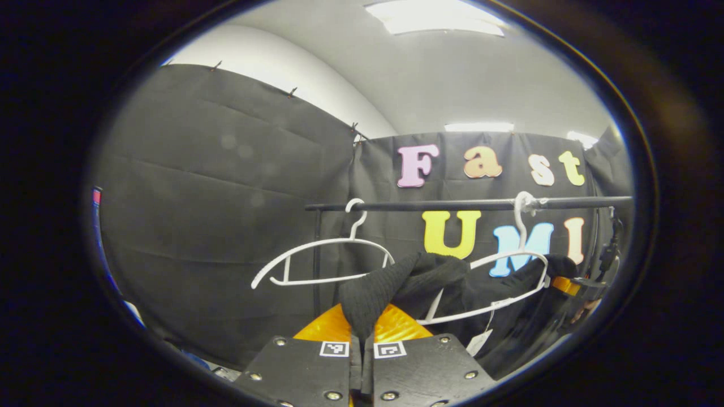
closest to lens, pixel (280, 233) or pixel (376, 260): pixel (280, 233)
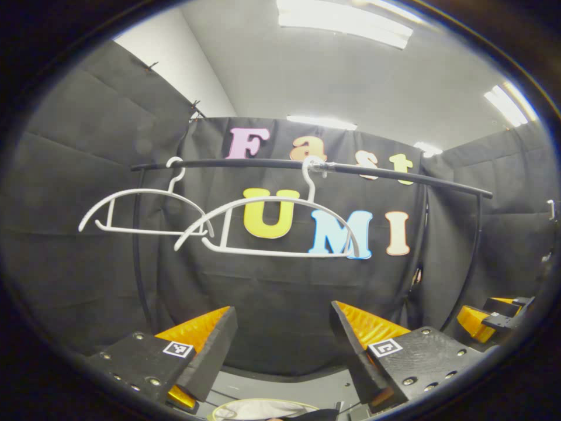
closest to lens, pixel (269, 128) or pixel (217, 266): pixel (217, 266)
